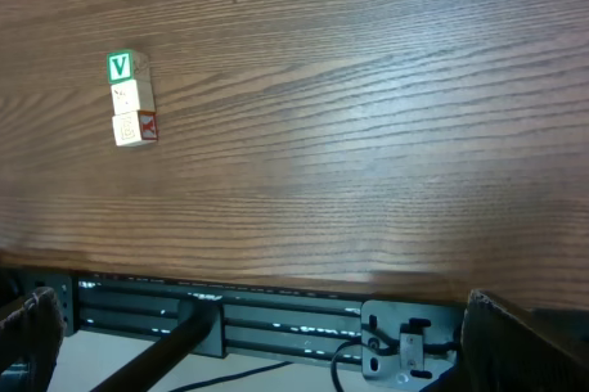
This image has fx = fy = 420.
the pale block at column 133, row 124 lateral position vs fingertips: Left: 0.126 m.
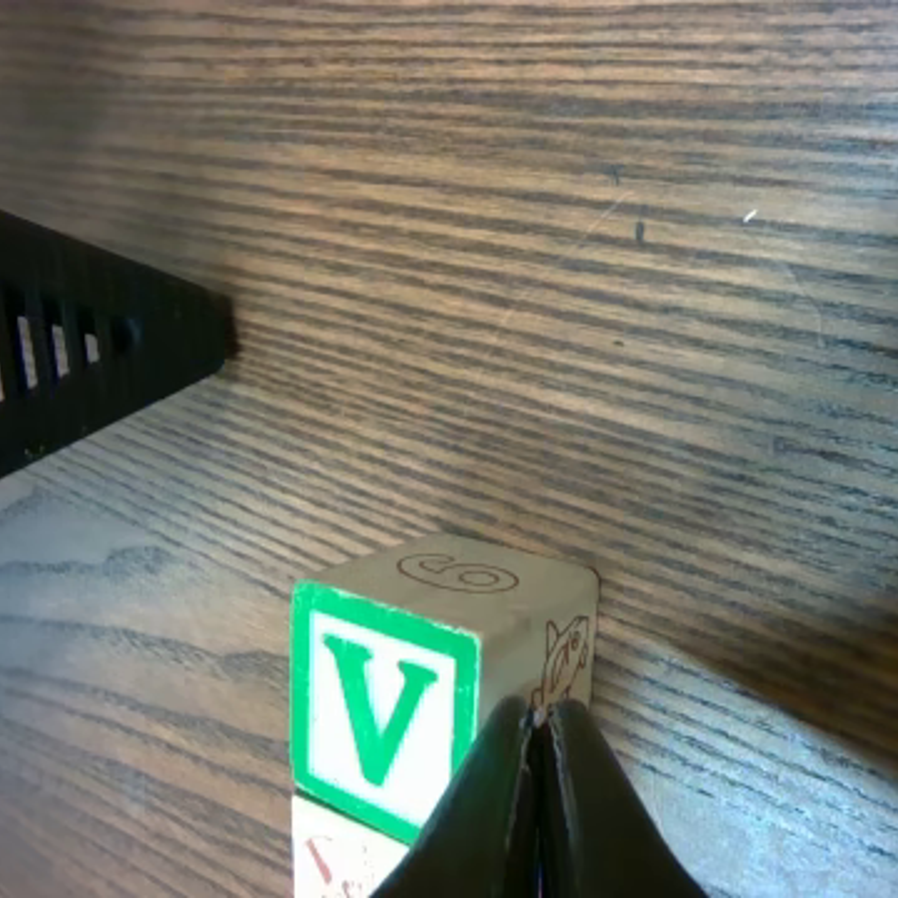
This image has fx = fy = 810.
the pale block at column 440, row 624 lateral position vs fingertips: Left: 0.011 m.
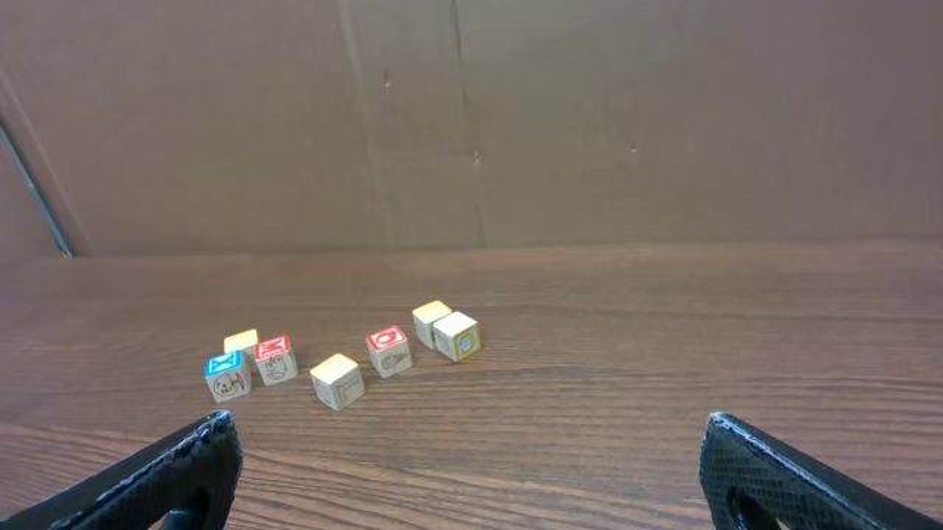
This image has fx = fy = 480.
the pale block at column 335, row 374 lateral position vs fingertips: Left: 0.110 m.
